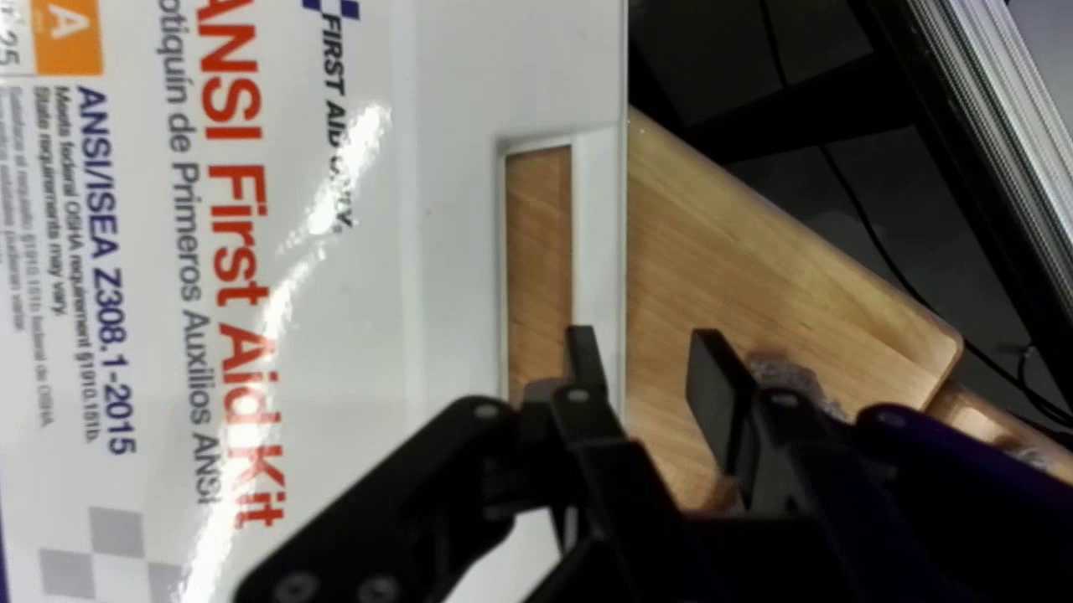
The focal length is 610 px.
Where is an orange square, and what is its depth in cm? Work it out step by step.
Position in the image: (67, 50)
Endpoints: (33, 39), (101, 35)
Apparent size = √((101 - 33)² + (39 - 35)²) = 68 px
Real size ≈ 2.0 cm
Depth = focal length · real size / apparent size = 610 · 2.0 / 68 = 17.9 cm
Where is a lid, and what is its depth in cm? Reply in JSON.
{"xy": [353, 317], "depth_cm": 20.9}
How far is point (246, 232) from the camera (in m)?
0.204
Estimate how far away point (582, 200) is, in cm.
21.1
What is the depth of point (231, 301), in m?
0.206
